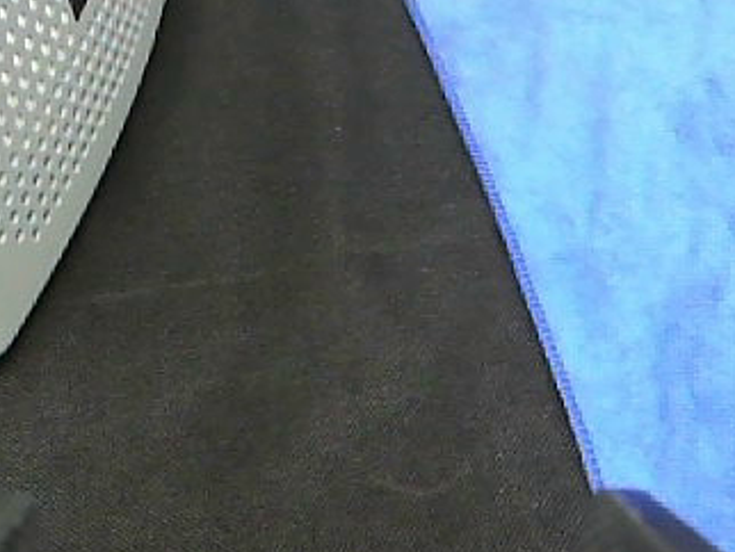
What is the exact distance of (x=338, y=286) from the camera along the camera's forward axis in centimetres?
46.9

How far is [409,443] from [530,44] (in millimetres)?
245

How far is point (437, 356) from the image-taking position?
1.462 ft

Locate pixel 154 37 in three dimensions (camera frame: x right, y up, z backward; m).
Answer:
(-0.106, 0.118, -0.552)

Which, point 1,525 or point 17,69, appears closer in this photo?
point 1,525

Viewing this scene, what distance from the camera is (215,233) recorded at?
1.597 feet

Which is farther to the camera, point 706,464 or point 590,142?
point 590,142

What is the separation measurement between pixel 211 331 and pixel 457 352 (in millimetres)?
99

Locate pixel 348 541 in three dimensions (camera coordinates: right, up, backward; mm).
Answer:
(-7, -93, -393)

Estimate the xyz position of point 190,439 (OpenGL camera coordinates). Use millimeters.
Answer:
(-66, -61, -419)

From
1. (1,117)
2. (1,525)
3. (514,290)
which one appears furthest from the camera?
(514,290)

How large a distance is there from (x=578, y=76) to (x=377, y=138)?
10.8 centimetres

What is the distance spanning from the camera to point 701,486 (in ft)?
1.351

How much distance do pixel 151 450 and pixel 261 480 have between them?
1.70 inches

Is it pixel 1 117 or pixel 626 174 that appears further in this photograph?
pixel 626 174

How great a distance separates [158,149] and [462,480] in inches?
8.58

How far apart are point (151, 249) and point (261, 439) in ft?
0.356

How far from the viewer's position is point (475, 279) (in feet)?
1.548

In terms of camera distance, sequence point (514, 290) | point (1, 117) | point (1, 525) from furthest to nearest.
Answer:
point (514, 290) → point (1, 117) → point (1, 525)

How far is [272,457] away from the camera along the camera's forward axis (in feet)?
1.360

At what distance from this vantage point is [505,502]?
1.327ft

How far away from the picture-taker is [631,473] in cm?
41.4

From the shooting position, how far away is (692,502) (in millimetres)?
407
